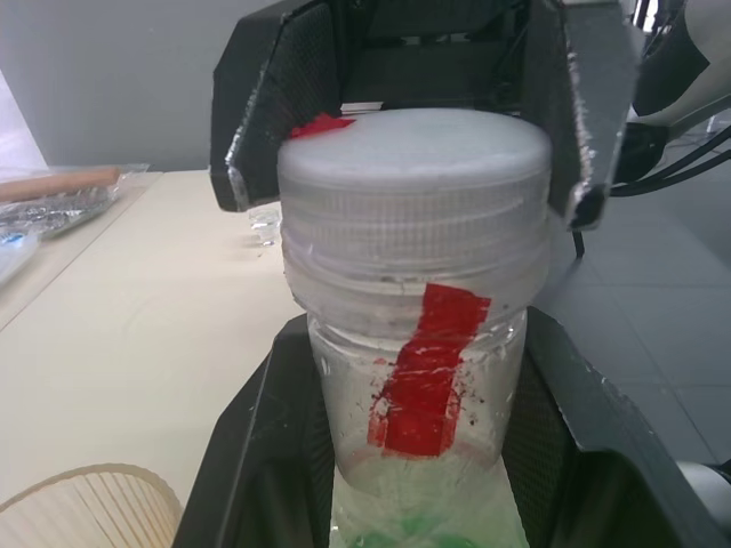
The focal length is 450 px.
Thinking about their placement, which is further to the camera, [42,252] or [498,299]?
[42,252]

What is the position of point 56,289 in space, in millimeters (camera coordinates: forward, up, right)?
(393, -12, -272)

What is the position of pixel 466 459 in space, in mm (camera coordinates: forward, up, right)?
(67, -27, 15)

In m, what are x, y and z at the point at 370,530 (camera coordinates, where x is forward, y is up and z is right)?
(0.081, -0.046, 0.001)

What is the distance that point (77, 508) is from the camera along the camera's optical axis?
14.4cm

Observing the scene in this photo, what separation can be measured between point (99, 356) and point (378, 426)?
322 mm

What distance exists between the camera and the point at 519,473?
0.225ft

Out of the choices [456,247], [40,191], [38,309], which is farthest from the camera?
[40,191]

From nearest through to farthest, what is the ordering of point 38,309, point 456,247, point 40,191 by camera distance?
1. point 456,247
2. point 38,309
3. point 40,191

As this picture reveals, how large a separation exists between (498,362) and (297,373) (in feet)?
0.092

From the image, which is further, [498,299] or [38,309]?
[38,309]

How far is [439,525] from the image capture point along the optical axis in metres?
0.080

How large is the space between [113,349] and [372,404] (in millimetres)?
323

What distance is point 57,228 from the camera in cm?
46.1

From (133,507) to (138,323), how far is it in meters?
0.230

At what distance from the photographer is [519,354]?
6.3cm

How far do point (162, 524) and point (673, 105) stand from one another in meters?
0.343

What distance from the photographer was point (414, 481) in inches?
2.67

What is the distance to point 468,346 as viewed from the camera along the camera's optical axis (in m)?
0.057

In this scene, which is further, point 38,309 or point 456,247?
point 38,309

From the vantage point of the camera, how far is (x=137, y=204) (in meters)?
0.537

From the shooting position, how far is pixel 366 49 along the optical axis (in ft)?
0.357

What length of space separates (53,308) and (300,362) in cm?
39.2
